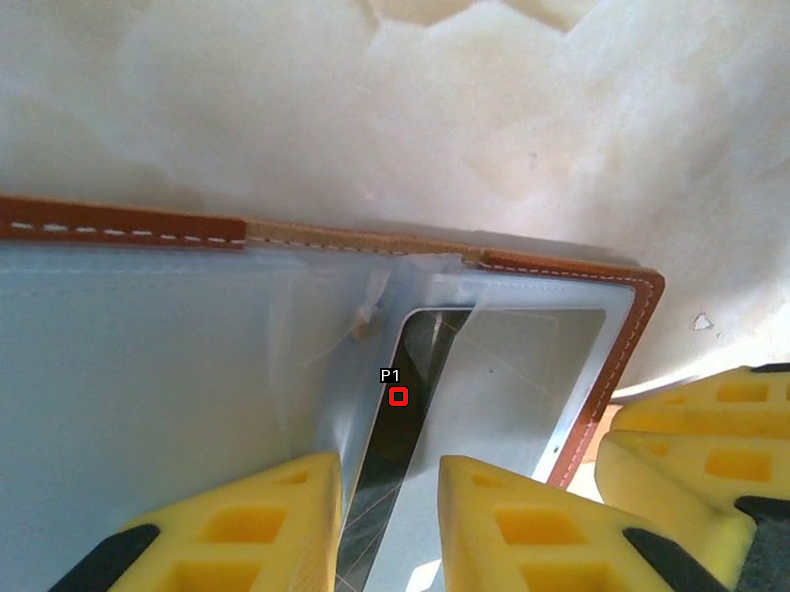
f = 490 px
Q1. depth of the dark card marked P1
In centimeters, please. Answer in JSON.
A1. {"value_cm": 9.0}

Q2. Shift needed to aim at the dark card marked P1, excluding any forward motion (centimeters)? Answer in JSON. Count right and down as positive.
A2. {"right_cm": 0.1, "down_cm": -1.6}

